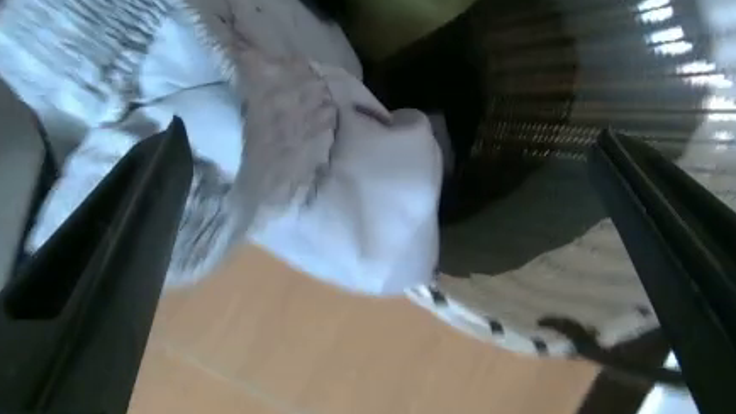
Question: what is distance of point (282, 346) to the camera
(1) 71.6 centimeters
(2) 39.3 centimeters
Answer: 1

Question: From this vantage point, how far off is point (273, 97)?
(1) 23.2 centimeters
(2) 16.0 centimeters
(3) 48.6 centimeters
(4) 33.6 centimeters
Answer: 2

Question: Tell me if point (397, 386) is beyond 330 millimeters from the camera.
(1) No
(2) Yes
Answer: 2

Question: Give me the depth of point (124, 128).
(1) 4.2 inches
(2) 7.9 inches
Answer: 2

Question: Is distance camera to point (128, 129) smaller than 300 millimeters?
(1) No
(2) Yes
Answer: 2

